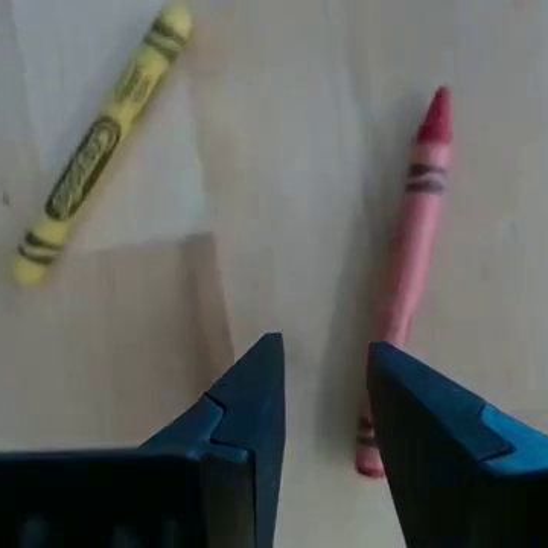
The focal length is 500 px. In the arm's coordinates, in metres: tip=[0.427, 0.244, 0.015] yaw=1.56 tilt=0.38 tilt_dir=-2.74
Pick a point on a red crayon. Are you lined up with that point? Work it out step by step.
Red crayon: at (408, 251)
Where the gripper would land: (345, 347)
Gap right in the picture ~ 0.016 m
Gap up in the picture ~ 0.024 m
Picture right, in the arm's axes = (cos(yaw), sin(yaw)) = (cos(1.56), sin(1.56)) = (0.011, 1.000)
Picture up, in the arm's axes = (-sin(yaw), cos(yaw)) = (-1.000, 0.011)
Move = gap right * picture right + gap up * picture up = 0.016 * (0.011, 1.000) + 0.024 * (-1.000, 0.011) = (-0.024, 0.016) m
New position = tip + move = (0.427, 0.244) + (-0.024, 0.016) = (0.403, 0.260) m
Distance to move = sqrt((-0.024)**2 + 0.016**2) = 0.029 m
Lined up (within 0.02 m)? 0.029 >= 0.02, so no
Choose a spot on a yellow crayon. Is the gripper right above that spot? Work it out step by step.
Yellow crayon: at (102, 145)
Where the gripper would land: (345, 347)
Gap right in the picture ~ -0.060 m
Gap up in the picture ~ 0.050 m
Picture right, in the arm's axes = (cos(yaw), sin(yaw)) = (cos(1.56), sin(1.56)) = (0.011, 1.000)
Picture up, in the arm's axes = (-sin(yaw), cos(yaw)) = (-1.000, 0.011)
Move = gap right * picture right + gap up * picture up = -0.060 * (0.011, 1.000) + 0.050 * (-1.000, 0.011) = (-0.051, -0.059) m
New position = tip + move = (0.427, 0.244) + (-0.051, -0.059) = (0.376, 0.185) m
Distance to move = sqrt((-0.051)**2 + (-0.059)**2) = 0.078 m
Lined up (within 0.02 m)? 0.078 >= 0.02, so no
